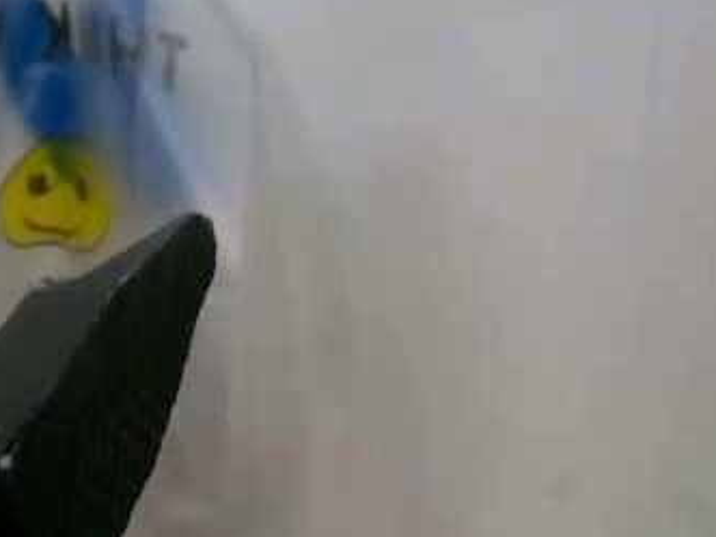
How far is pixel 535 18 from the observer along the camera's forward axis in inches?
18.91

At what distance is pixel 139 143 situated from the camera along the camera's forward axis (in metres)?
0.495

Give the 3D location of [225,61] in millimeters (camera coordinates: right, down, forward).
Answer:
(-90, -106, 483)

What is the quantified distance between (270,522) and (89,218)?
8.86 inches

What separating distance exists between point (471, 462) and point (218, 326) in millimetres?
216

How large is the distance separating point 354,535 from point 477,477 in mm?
107

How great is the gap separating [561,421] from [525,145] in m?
0.178

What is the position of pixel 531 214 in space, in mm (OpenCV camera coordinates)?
(131, -31, 517)

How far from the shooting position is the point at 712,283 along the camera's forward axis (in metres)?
0.536

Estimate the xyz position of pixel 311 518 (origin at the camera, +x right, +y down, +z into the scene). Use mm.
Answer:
(-36, 150, 577)

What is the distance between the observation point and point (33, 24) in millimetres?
475

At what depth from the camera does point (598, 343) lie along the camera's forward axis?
0.546 meters

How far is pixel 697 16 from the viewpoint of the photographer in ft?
1.581

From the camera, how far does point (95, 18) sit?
1.555ft

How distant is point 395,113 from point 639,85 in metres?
0.181

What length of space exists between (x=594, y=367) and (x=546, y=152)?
14.2 cm

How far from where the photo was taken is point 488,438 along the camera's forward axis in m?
0.564

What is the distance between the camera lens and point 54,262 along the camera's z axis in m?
0.511
